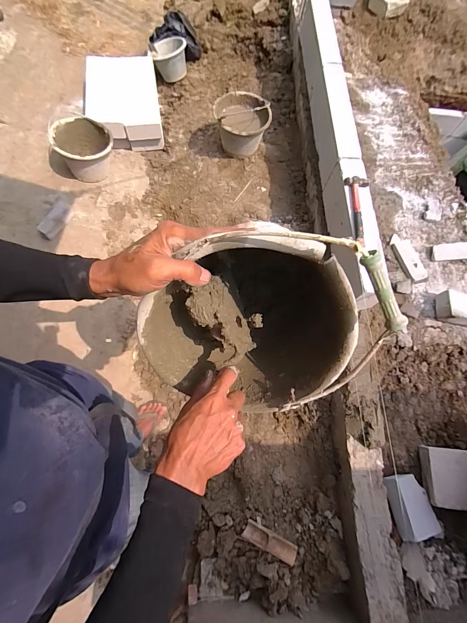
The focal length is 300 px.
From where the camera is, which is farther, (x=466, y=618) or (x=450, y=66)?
(x=450, y=66)

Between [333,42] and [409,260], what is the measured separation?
3.294ft

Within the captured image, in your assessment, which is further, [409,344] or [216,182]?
[216,182]

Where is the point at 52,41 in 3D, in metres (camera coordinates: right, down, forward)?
(-1.025, -1.527, 1.679)

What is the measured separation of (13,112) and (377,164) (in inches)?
70.88

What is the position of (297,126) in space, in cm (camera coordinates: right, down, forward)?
(32.6, -93.5, 150.6)

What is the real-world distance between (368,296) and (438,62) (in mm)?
1998

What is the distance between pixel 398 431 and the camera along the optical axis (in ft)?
3.777

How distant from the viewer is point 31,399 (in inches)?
12.53

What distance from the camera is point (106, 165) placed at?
157.4 cm

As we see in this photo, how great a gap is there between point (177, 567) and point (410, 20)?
2778mm

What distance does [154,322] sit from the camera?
0.418 metres

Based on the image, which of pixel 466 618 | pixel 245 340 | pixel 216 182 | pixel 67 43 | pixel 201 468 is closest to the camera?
pixel 201 468

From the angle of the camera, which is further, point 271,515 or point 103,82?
point 103,82

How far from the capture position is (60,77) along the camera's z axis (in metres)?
1.637

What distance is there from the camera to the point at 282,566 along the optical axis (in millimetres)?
964

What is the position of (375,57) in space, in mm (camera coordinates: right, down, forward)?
(849, -1527, 1782)

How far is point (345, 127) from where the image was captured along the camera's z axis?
3.791 ft

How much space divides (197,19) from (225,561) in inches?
111.94

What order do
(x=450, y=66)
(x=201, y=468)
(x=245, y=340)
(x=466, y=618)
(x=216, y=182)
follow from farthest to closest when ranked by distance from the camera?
(x=450, y=66) > (x=216, y=182) > (x=466, y=618) > (x=245, y=340) > (x=201, y=468)

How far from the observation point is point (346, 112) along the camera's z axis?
1183 mm

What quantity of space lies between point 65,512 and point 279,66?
2138 mm

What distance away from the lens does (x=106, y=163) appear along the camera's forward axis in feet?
5.199
